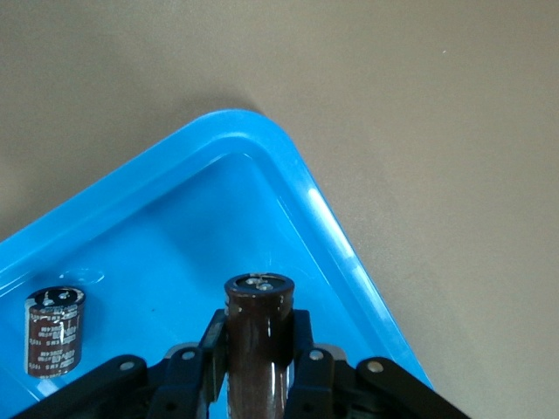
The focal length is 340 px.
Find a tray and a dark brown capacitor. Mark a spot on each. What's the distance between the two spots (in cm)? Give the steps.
Tray: pixel (222, 201), depth ≈ 20.9 cm
Dark brown capacitor: pixel (53, 309), depth ≈ 19.0 cm
Gap in the image plane ≈ 11.1 cm
Depth gap = 20.9 - 19.0 = 1.9 cm
Straight-line distance = √(gap in the image plane² + depth gap²) = √(11.1² + 1.9²) = 11.3 cm
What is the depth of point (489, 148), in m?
0.218
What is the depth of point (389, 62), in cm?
19.9
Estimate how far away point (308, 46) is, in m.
0.193
